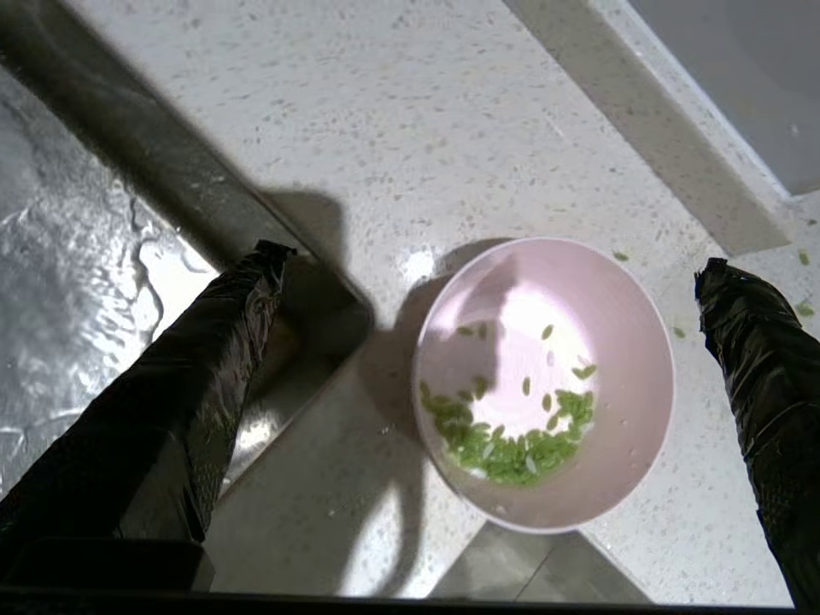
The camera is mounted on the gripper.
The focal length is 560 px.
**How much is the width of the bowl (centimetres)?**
~11.7 centimetres

